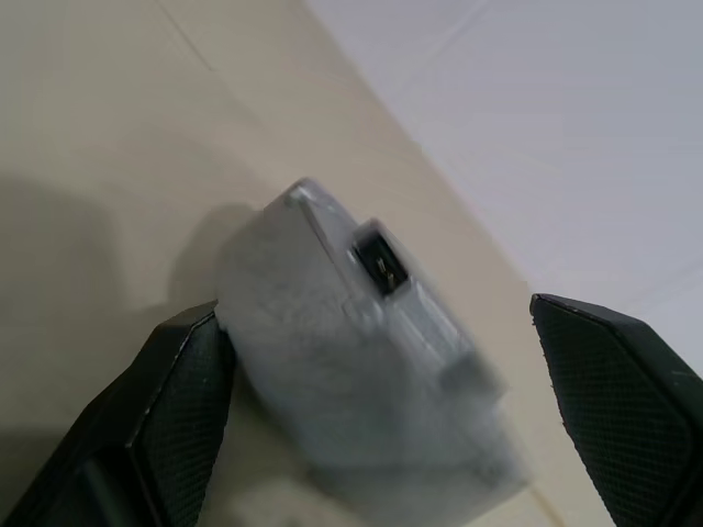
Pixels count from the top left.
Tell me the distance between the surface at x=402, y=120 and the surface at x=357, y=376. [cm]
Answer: About 58.7cm.
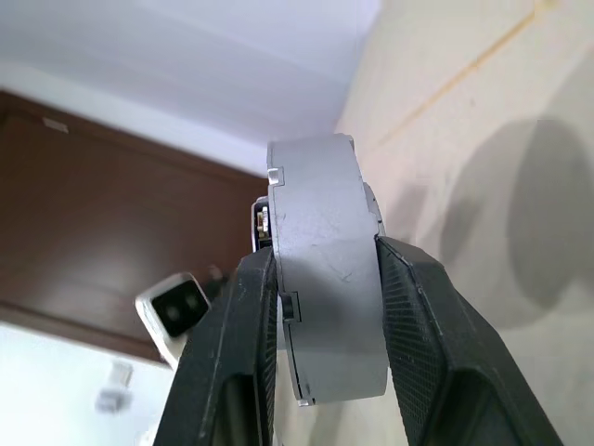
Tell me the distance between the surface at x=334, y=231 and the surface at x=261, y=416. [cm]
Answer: About 4.7cm.
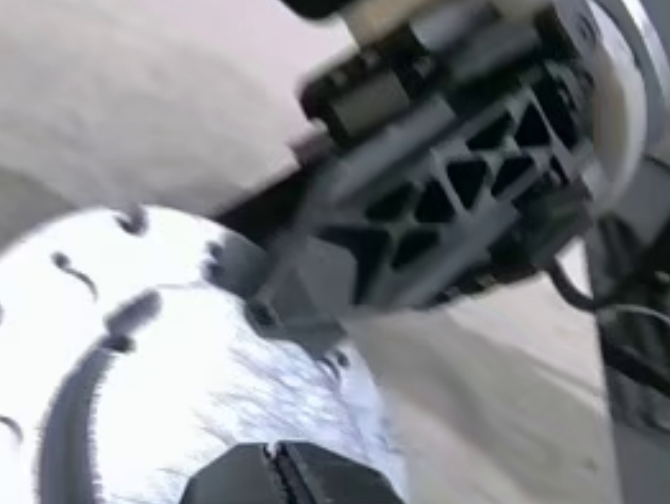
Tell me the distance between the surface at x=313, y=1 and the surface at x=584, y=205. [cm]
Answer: About 7.9cm.
